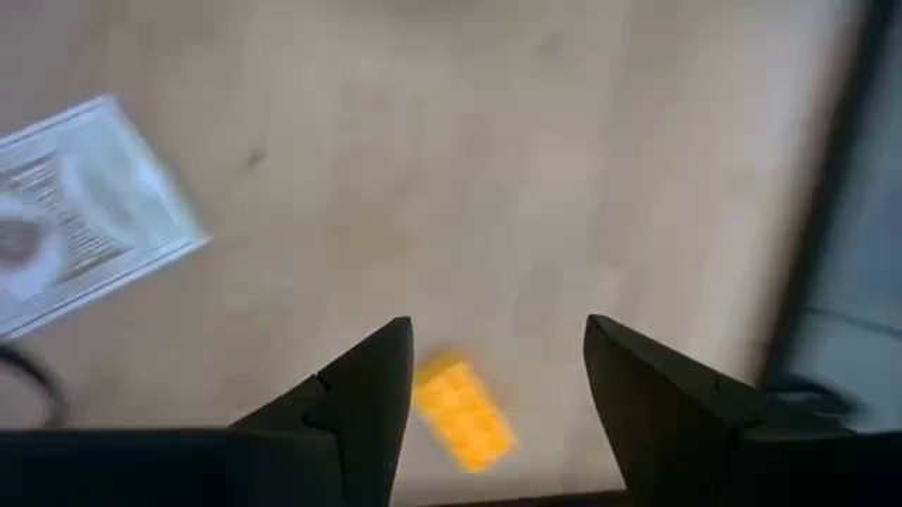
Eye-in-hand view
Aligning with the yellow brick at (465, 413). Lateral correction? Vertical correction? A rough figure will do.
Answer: Left 4 mm, down 106 mm
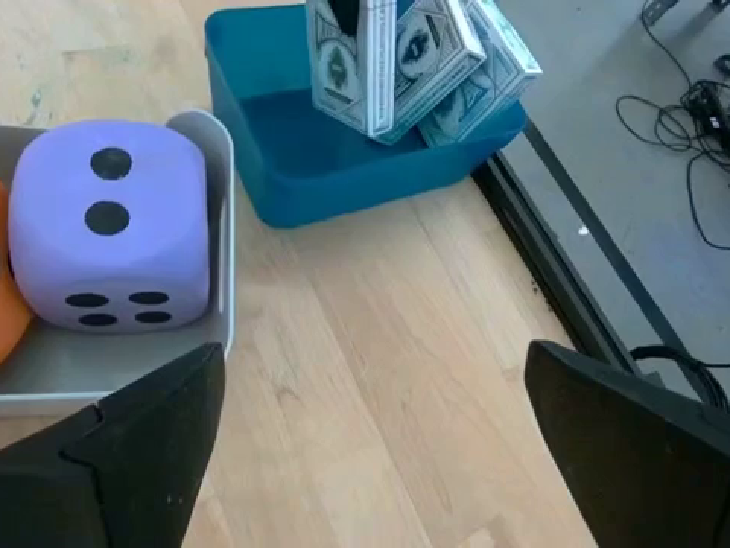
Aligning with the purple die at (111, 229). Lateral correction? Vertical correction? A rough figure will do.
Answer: Left 98 mm, up 4 mm
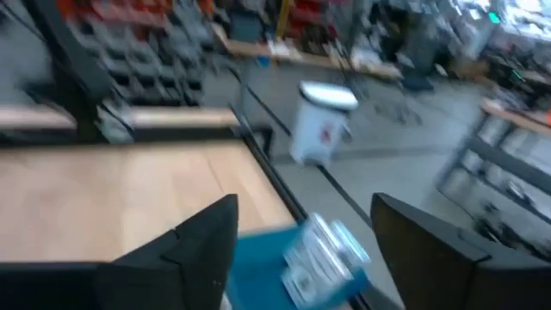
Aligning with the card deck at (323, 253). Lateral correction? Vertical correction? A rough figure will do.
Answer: Right 53 mm, down 205 mm
